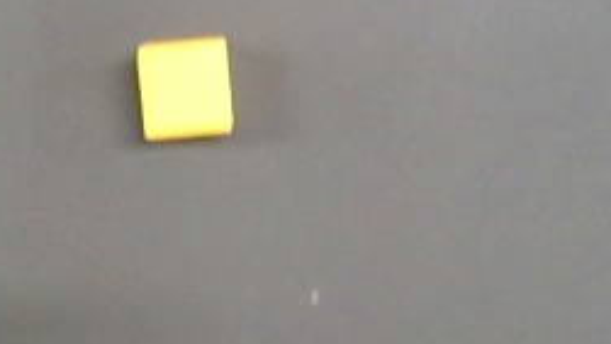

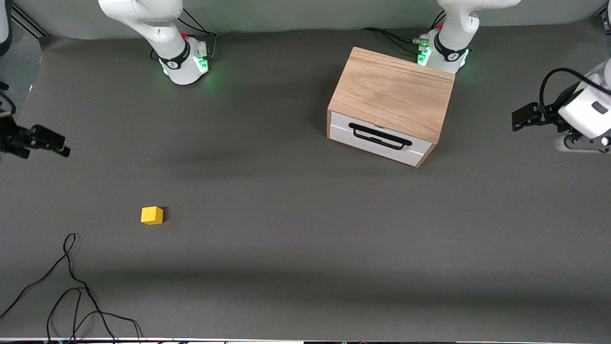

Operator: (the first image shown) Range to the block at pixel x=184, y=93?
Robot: That's 55.0 cm.
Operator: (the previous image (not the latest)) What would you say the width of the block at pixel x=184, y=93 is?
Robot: It measures about 5.7 cm.
